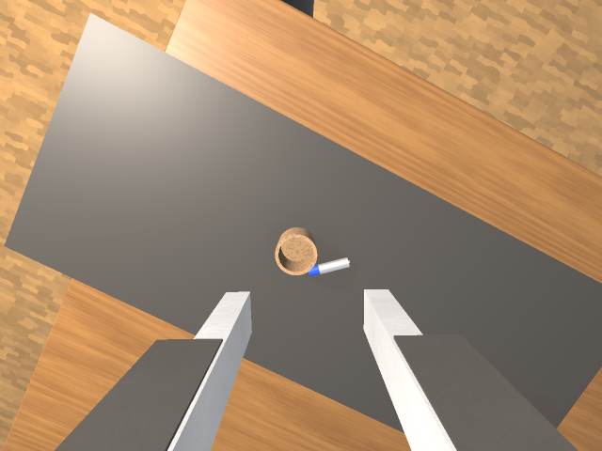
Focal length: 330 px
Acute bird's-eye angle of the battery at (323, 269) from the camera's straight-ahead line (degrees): 73
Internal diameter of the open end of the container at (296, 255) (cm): 3.4
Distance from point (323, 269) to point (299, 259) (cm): 2.7
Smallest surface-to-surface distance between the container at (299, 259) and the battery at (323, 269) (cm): 0.5
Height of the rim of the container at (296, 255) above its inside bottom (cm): 3.6
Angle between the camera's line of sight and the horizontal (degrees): 80
